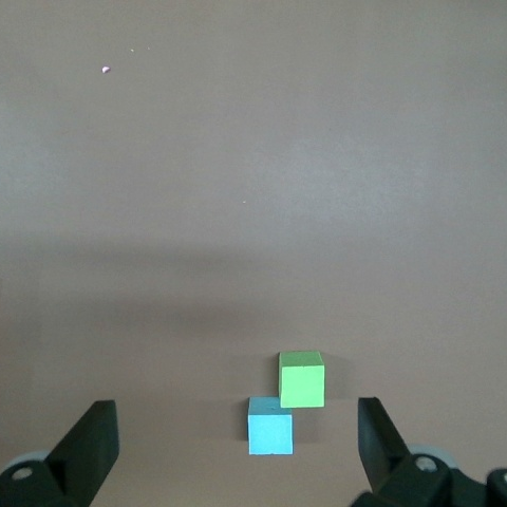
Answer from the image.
the green cube @ (301, 369) - width: 6.1 cm
the light blue cube @ (270, 423)_width: 6.0 cm
true distance the green cube @ (301, 369) to the light blue cube @ (270, 423): 8.9 cm
the green cube @ (301, 369) z distance from camera: 55.7 cm
